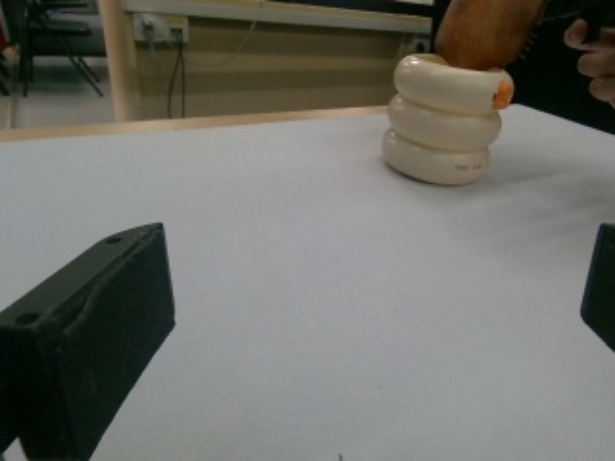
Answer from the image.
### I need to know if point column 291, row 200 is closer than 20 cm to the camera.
No.

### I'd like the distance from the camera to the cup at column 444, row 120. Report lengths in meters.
About 0.338 m.

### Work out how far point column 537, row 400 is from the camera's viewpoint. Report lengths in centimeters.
About 17.7 cm.

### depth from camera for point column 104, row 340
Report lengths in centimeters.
About 7.0 cm.

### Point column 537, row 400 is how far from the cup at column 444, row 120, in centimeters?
About 23.2 cm.

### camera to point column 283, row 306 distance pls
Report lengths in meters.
About 0.220 m.

